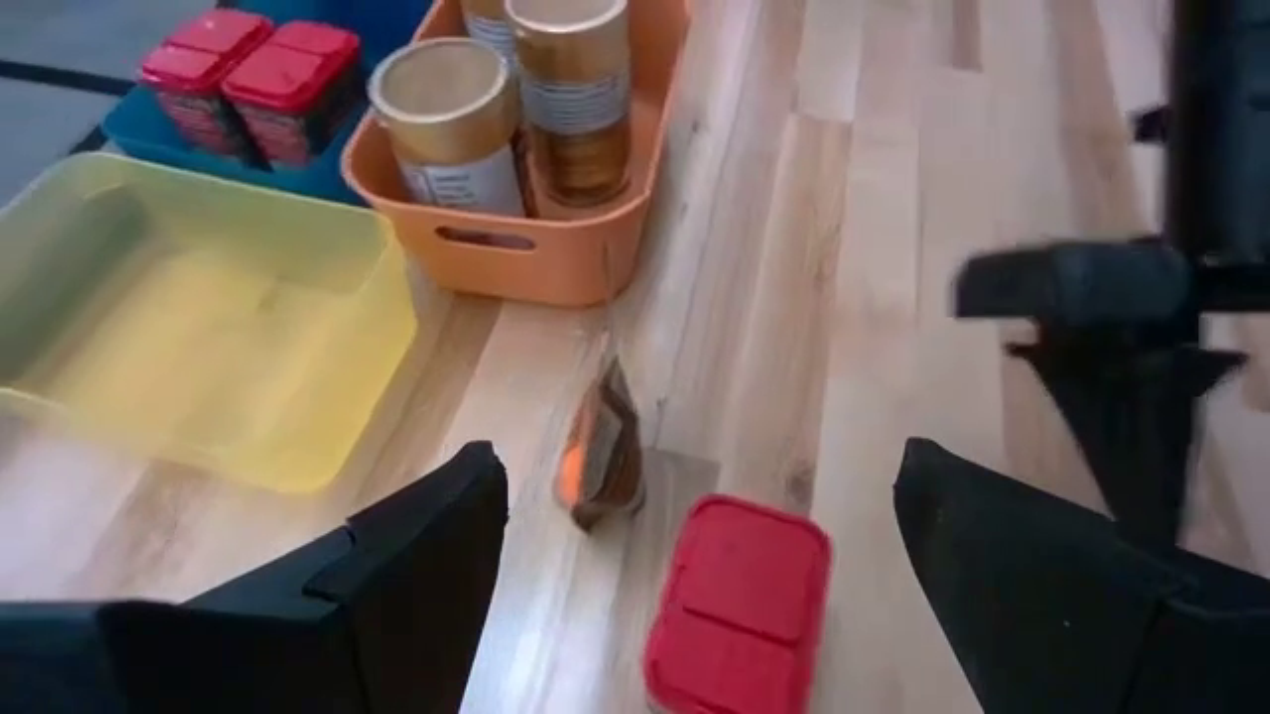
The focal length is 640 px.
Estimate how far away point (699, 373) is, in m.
0.332
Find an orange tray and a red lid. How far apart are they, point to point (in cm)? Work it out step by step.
Orange tray: at (552, 274), depth: about 31.7 cm
Red lid: at (735, 641), depth: about 18.9 cm
Offset in the image plane: about 14.5 cm
Depth offset = 31.7 - 18.9 = 12.8 cm
Total distance = sqrt(offset in the image plane^2 + depth offset^2) = sqrt(14.5^2 + 12.8^2) = 19.3 cm
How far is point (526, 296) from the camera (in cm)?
34.4
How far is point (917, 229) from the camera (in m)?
0.384
